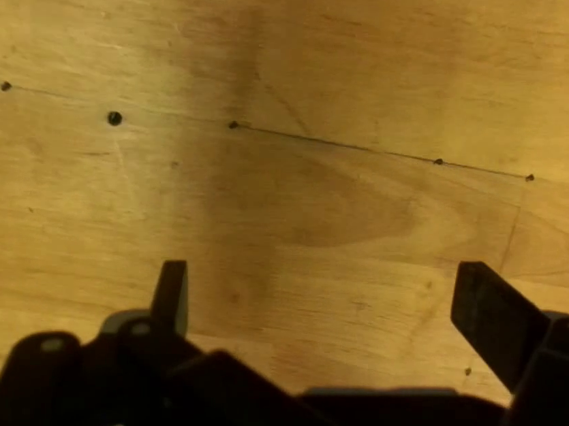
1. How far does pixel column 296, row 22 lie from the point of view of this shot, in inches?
12.8 in
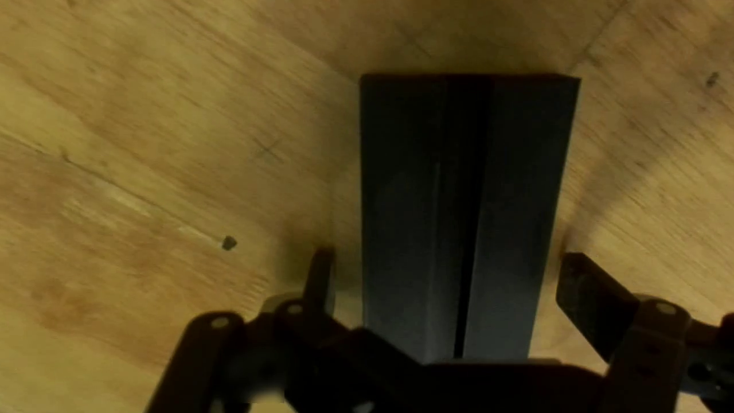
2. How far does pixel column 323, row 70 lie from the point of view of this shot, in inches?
5.3 in
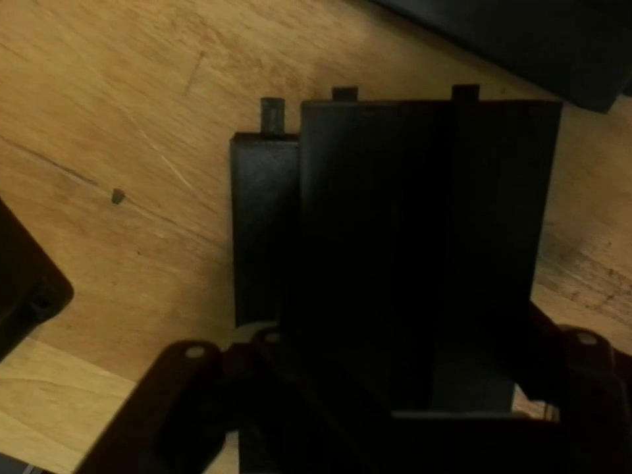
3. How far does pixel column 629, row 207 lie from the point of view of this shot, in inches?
7.4 in
